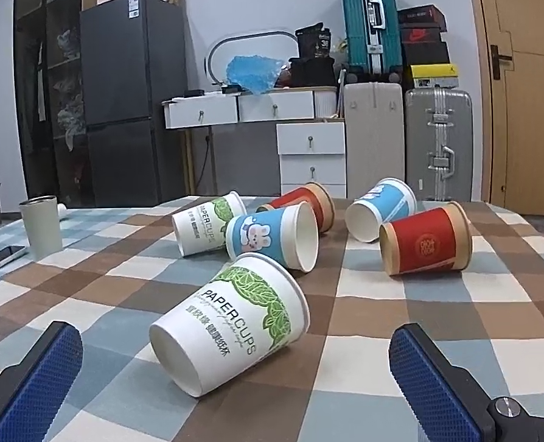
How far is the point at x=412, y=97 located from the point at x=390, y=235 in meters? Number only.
1.56

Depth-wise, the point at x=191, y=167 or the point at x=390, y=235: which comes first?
point at x=390, y=235

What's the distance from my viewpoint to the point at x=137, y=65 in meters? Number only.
1.93

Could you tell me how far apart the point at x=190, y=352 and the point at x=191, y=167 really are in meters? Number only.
2.29

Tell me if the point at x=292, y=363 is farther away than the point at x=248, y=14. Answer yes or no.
no

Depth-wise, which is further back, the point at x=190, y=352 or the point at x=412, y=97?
point at x=412, y=97

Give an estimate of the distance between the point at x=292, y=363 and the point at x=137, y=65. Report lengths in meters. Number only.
2.11

